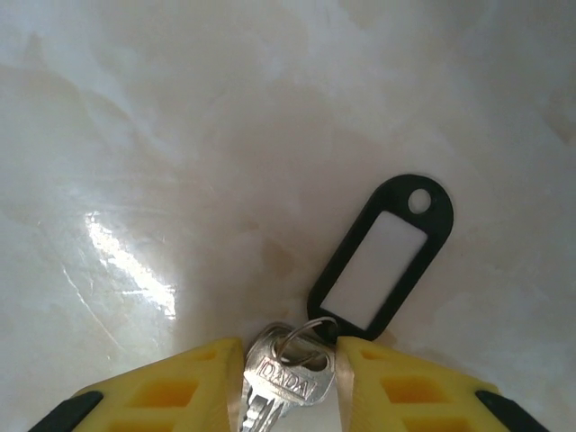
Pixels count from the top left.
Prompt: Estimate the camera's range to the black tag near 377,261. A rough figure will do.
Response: about 4 inches

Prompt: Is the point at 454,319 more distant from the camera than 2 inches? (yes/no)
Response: yes

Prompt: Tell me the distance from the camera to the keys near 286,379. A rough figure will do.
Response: about 4 inches

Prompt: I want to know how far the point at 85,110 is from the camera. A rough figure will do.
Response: about 3 inches

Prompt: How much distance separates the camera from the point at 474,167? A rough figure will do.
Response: about 3 inches

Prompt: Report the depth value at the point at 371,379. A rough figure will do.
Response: about 3 inches

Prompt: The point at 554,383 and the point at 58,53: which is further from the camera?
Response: the point at 554,383

